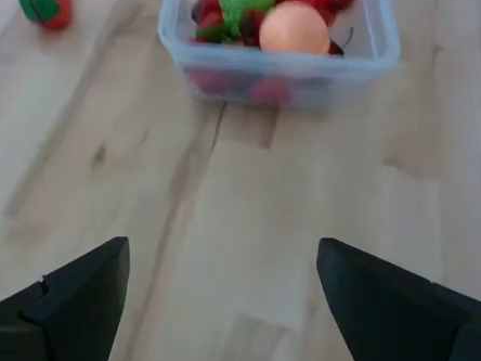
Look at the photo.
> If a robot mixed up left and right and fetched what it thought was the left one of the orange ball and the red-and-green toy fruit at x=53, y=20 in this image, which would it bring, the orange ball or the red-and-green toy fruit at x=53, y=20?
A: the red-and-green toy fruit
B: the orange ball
B
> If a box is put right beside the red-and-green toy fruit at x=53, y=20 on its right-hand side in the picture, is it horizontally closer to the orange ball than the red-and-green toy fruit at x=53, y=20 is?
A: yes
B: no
A
